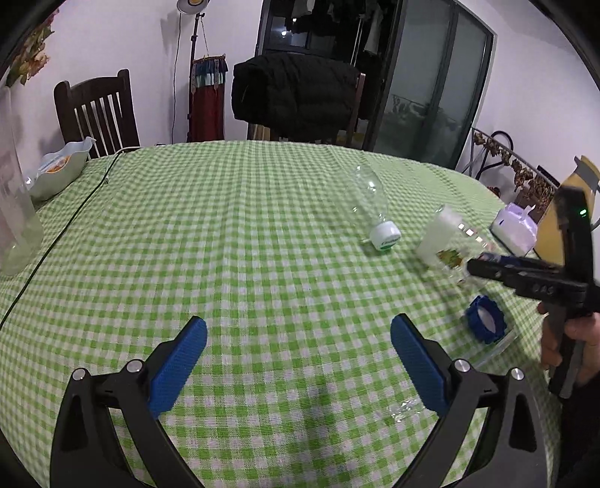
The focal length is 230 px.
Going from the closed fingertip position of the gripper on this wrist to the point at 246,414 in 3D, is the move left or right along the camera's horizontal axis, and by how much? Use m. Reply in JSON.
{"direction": "left", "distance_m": 0.030}

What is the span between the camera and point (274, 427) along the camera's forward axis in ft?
0.348

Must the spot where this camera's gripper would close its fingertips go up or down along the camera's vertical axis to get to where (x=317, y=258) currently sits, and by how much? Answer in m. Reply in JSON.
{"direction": "up", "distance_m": 0.029}

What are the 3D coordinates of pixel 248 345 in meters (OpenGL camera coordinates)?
(-0.033, -0.062, -0.143)

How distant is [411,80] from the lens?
140.0 cm

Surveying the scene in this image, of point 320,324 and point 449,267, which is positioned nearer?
point 320,324

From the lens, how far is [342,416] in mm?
115

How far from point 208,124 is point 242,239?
1.329 metres

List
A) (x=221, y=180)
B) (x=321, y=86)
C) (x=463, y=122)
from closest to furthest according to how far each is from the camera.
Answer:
(x=221, y=180), (x=321, y=86), (x=463, y=122)

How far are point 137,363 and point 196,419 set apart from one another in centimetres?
7.0

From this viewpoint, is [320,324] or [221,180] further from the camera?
[221,180]

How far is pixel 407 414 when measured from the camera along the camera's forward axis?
4.57 inches

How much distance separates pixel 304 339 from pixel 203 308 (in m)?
0.077

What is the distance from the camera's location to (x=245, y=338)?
146mm

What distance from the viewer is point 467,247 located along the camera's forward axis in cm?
17.6

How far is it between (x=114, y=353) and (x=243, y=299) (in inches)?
4.39

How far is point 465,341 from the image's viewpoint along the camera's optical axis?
6.36 inches

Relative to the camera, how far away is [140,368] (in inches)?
2.37

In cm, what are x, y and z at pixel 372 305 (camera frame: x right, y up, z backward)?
(6.2, -4.3, -18.2)

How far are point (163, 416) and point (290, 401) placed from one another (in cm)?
8.1

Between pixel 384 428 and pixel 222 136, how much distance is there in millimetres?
1594

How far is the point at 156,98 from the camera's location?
0.942m

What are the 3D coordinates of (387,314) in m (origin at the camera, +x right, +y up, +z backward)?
(0.074, -0.051, -0.176)

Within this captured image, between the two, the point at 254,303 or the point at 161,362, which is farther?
the point at 254,303

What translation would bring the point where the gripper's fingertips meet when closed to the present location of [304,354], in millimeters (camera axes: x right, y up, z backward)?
(5, -33, -14)

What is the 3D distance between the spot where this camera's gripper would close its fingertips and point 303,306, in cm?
4.3

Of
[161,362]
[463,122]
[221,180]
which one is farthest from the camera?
[463,122]
